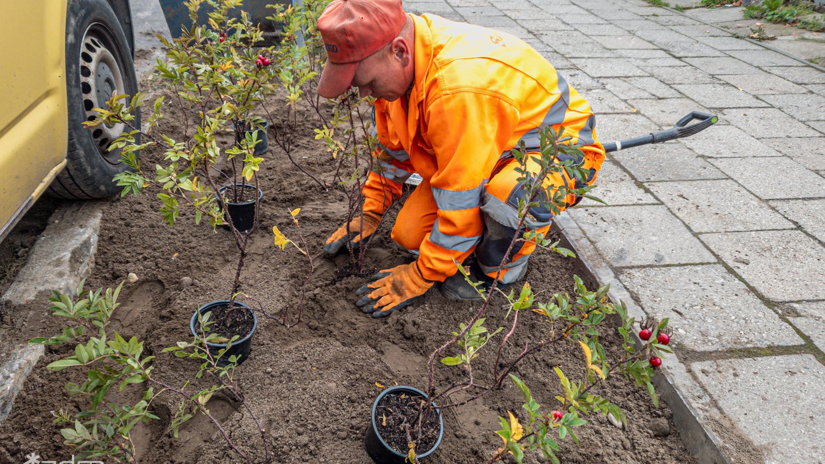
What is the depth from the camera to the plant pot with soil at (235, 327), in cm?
222.5
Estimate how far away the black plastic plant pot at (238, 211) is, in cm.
303.9
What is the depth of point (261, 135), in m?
3.771
